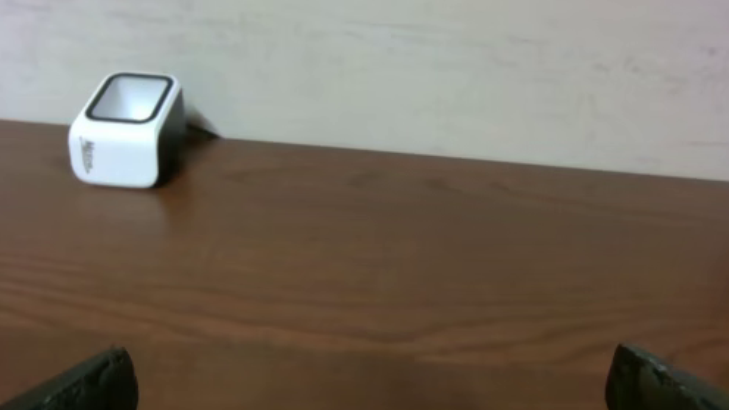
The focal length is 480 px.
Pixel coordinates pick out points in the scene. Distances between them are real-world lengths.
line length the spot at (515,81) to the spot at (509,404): 39.3 cm
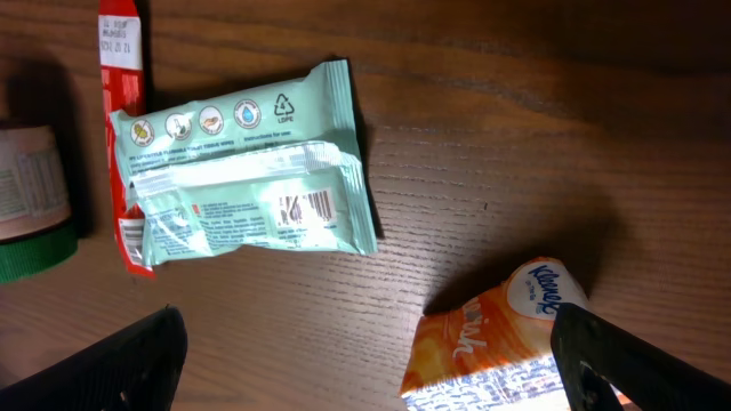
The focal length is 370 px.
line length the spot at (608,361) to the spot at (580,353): 0.9 cm
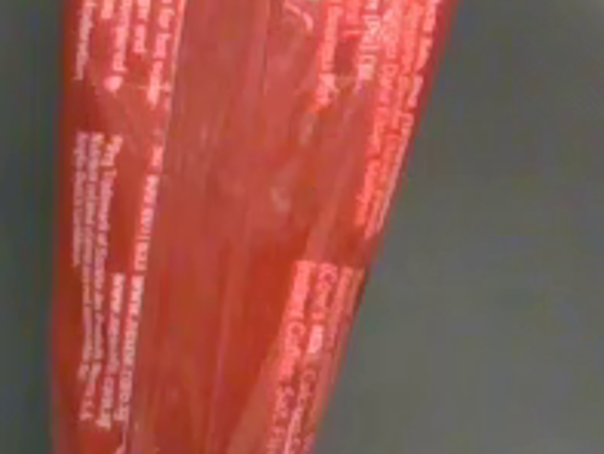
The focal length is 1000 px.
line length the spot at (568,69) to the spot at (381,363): 3.3 cm
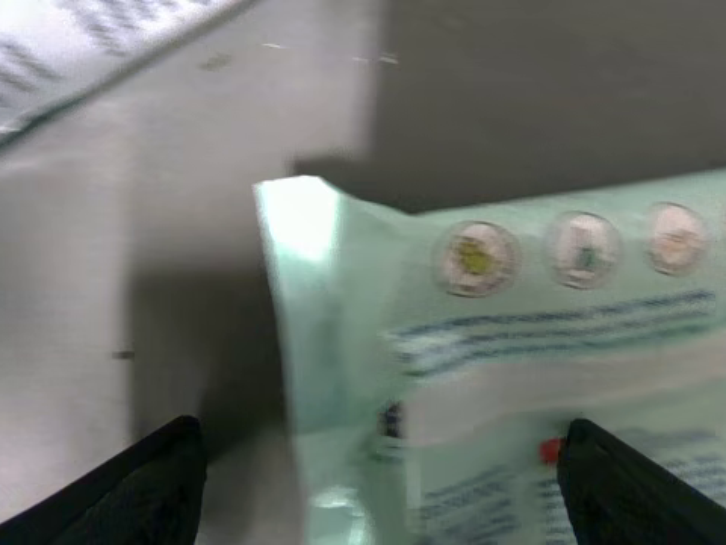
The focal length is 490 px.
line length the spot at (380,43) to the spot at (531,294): 5.7 cm
